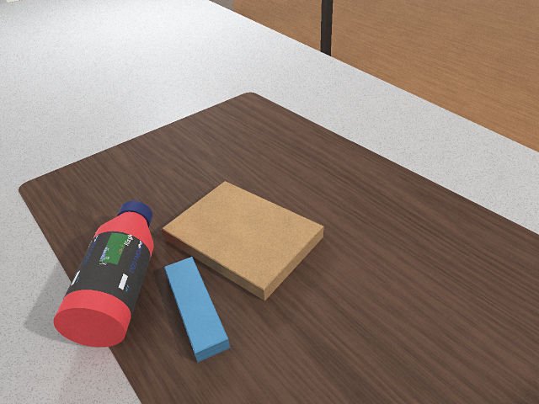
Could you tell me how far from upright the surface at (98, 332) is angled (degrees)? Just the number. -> 0
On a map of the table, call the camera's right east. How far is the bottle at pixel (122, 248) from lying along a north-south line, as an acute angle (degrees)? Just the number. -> 4
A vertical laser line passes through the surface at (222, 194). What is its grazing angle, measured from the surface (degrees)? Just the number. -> 90
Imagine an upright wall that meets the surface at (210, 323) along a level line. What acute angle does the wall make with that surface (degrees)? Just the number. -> 90
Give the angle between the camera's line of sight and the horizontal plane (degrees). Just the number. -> 40
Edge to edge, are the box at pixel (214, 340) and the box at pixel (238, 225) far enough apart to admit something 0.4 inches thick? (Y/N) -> N
